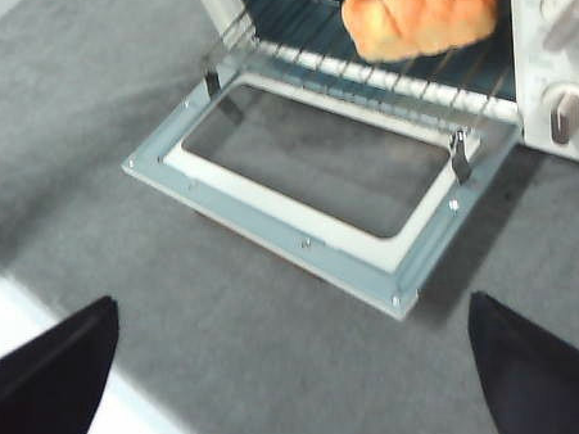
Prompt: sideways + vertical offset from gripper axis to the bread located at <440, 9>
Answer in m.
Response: 0.099 meters right; 0.034 meters up

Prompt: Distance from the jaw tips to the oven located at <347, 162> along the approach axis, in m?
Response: 0.355 meters

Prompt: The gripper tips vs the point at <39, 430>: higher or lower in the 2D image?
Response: higher

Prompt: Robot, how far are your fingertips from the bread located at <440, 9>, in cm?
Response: 31.6 centimeters

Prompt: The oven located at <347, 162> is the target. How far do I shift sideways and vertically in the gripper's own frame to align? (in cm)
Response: 4.6 centimeters right; 9.6 centimeters down

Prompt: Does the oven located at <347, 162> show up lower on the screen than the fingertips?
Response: no

